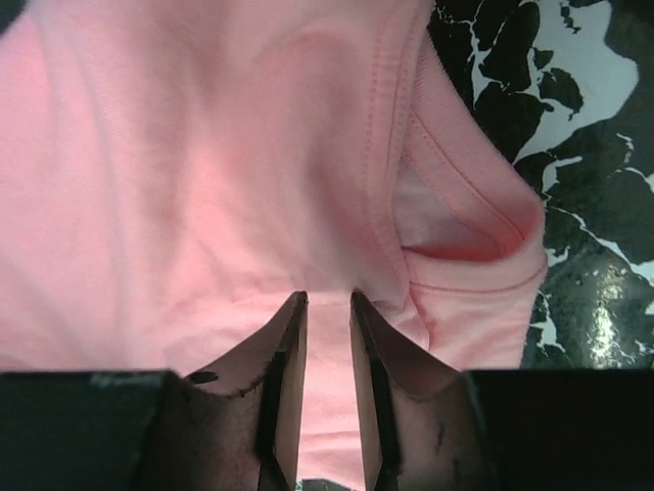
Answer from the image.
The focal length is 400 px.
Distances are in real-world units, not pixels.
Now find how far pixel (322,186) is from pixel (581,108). 76 mm
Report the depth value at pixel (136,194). 135 mm
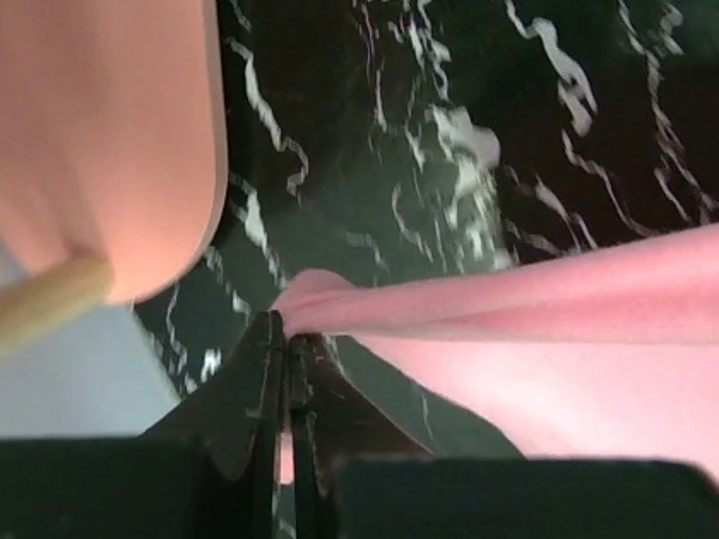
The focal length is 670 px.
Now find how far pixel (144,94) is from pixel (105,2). 50 mm
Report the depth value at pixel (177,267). 364 mm
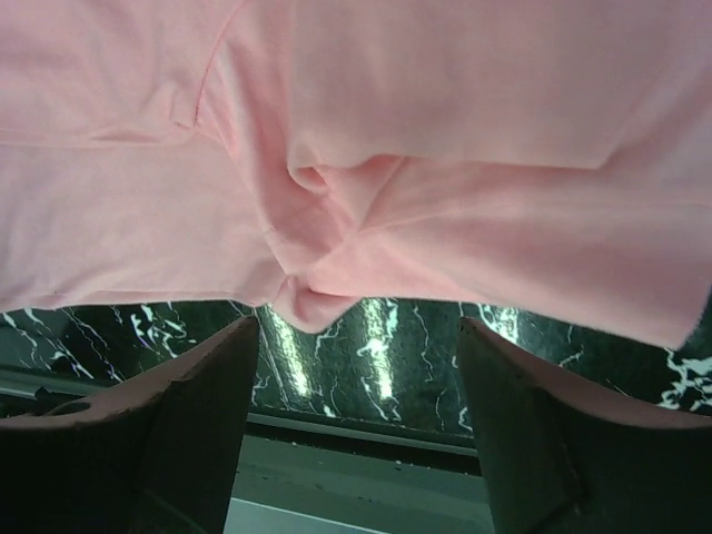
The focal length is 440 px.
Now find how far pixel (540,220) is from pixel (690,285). 60 mm
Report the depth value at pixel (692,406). 220 mm
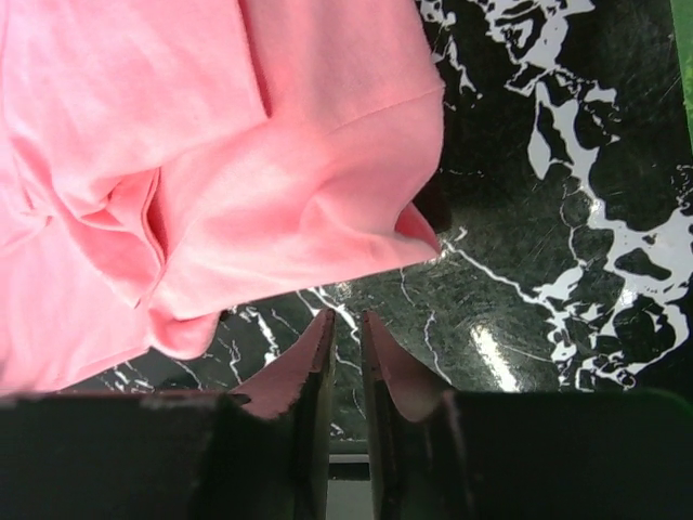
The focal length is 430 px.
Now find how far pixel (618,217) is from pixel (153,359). 293 mm
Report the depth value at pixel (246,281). 200 mm
